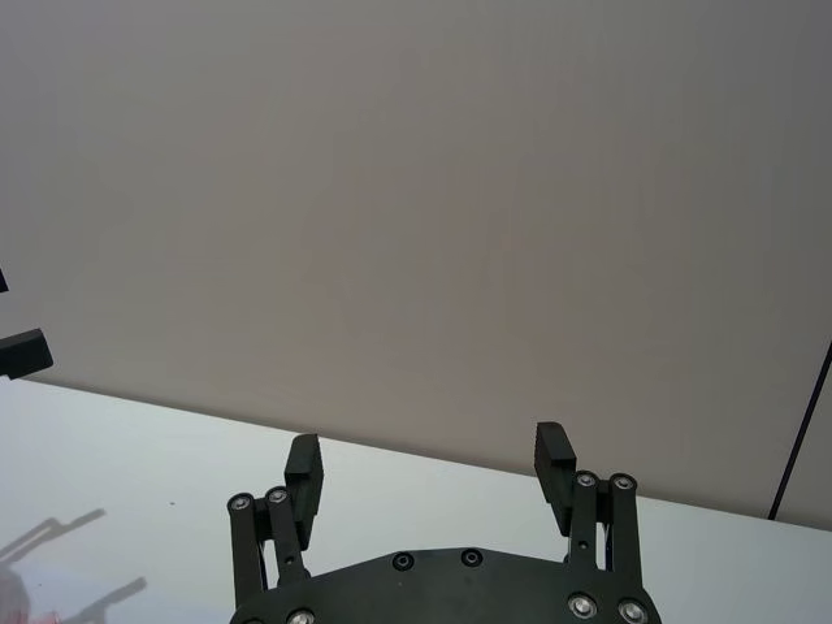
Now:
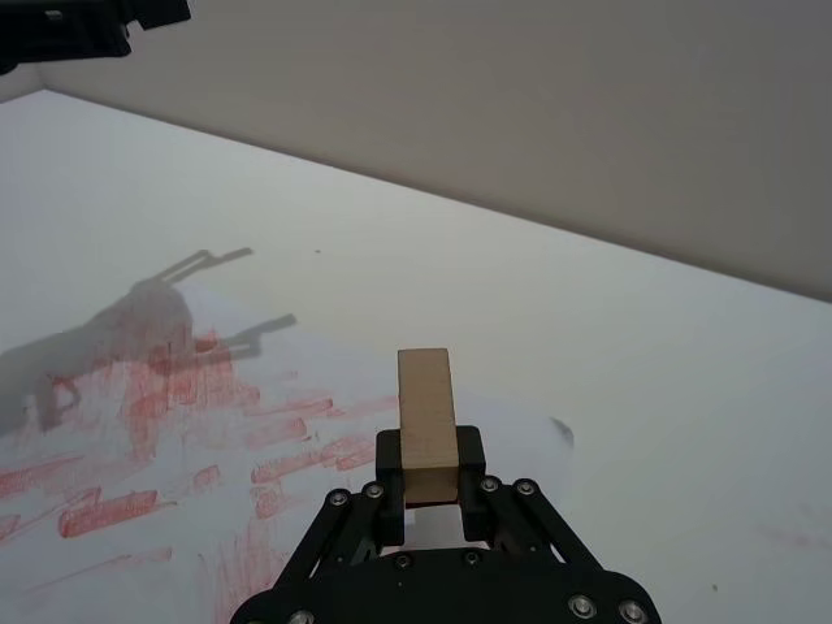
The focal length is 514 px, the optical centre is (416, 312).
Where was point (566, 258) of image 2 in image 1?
[400, 481]
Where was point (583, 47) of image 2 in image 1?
[387, 319]
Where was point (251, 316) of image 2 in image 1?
[98, 589]
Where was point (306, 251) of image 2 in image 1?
[160, 506]
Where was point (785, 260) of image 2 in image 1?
hidden
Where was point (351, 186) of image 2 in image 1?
[208, 431]
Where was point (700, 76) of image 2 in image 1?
[470, 339]
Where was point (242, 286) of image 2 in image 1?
[90, 555]
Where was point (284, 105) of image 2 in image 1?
[144, 360]
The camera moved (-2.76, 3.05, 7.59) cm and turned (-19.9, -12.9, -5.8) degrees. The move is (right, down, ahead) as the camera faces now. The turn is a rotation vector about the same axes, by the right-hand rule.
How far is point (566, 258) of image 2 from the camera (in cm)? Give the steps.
In image 1: (400, 481)
Lens distortion: small
Corrected for the turn = (400, 481) rotated by (19.9, 12.9, 5.8) degrees = (508, 301)
Shift in x = 508 - 566 = -58 px
Pixels from centre = 508 - 416 = 92 px
Depth = (focal length * move right - pixels from centre * move ahead) / shift = (514 * (-2.76) - 92 * 7.59) / (-58) = (-1418.64 - 698.28) / (-58) = -2116.92 / (-58) = 36.5 cm
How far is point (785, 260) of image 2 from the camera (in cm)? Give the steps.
In image 1: hidden, so can't triangulate
Depth by eye: about 32.4 cm
